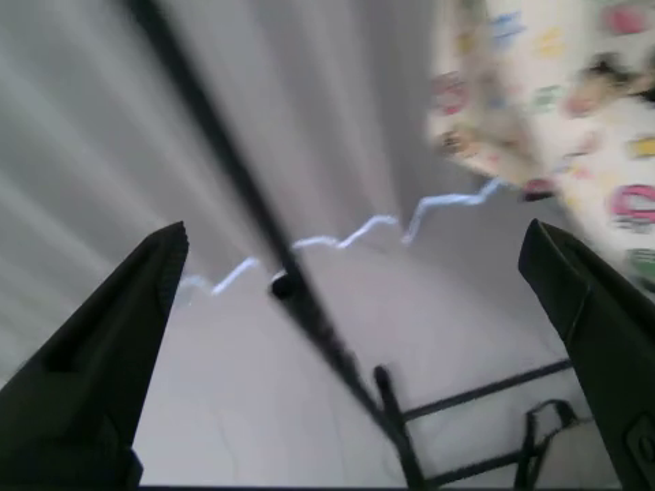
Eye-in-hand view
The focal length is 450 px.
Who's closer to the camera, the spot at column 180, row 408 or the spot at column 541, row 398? The spot at column 541, row 398 is nearer.
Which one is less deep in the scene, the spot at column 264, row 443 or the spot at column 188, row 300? Should be the spot at column 264, row 443.
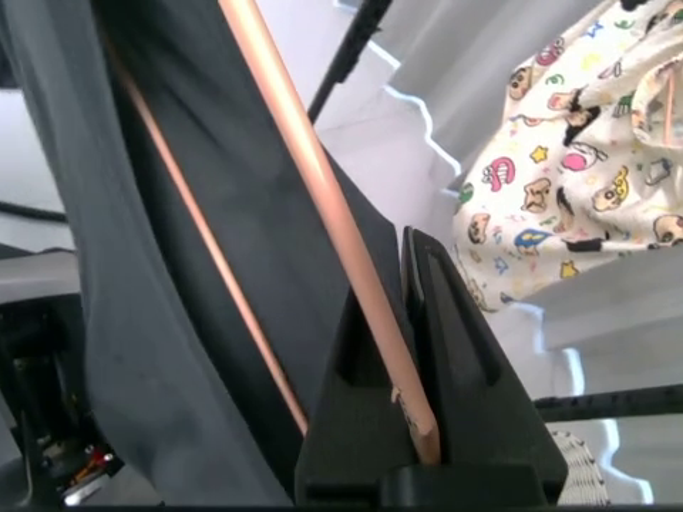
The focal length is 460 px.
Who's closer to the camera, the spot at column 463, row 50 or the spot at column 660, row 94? The spot at column 660, row 94 is nearer.
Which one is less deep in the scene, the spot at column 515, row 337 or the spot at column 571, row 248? Should be the spot at column 571, row 248.
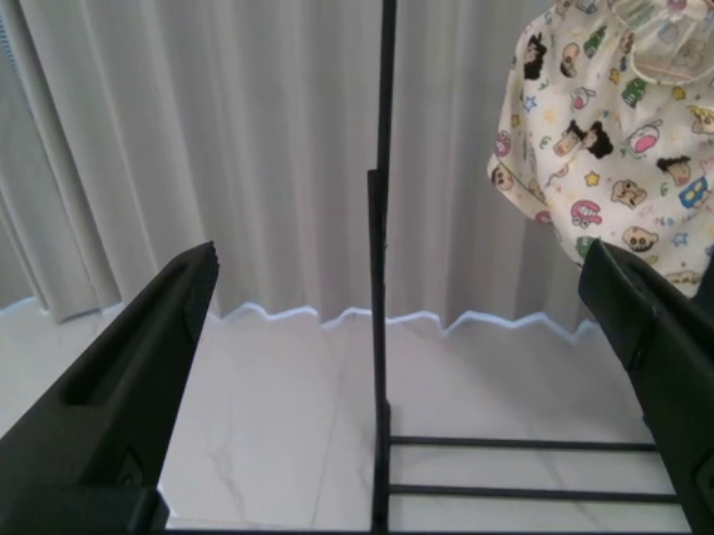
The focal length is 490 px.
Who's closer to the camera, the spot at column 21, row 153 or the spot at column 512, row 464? The spot at column 512, row 464 is nearer.
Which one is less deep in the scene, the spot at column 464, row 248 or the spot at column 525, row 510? Should be the spot at column 525, row 510.
